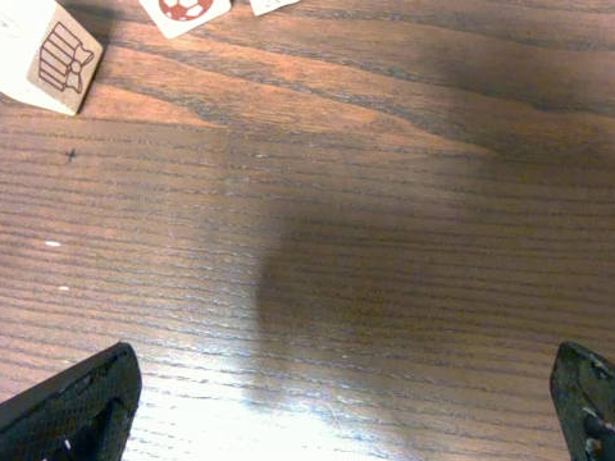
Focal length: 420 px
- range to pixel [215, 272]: 6.0in
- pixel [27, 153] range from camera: 6.7in
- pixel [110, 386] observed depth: 3.4in
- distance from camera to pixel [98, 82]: 6.7in
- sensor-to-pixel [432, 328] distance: 5.5in
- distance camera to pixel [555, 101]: 5.7in
